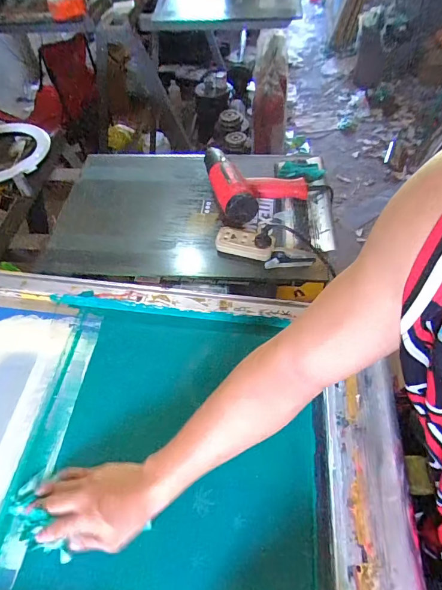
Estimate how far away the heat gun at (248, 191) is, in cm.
86.8
